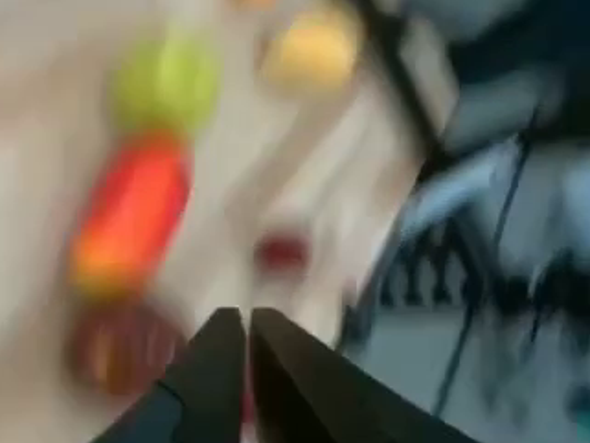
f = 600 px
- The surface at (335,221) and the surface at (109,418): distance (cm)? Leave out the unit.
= 33
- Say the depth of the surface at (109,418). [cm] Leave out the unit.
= 36
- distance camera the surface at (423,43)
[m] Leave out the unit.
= 0.84
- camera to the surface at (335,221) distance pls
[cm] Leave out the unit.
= 62
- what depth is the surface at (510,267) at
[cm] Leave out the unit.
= 87
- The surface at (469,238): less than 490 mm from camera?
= No
